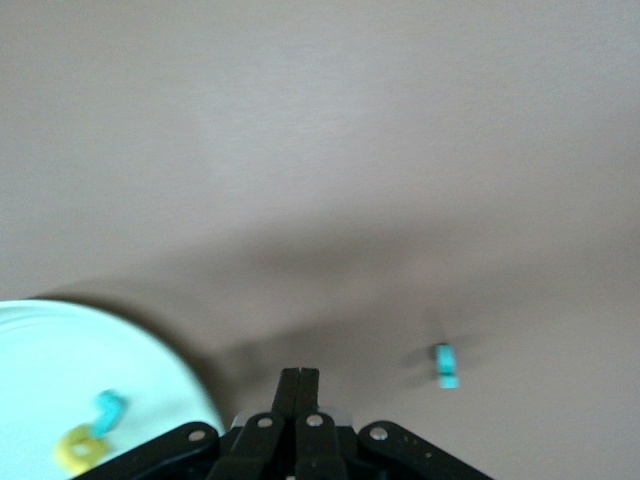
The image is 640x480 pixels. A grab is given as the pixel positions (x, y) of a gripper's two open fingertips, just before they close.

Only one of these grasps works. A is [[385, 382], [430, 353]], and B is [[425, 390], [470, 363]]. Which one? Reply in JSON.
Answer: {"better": "B", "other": "finger_hits_object"}

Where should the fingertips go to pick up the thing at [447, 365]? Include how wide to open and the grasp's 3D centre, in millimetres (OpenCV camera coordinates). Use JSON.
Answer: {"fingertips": [[419, 368], [466, 360]], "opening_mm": 31, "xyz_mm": [75, 76, 243]}

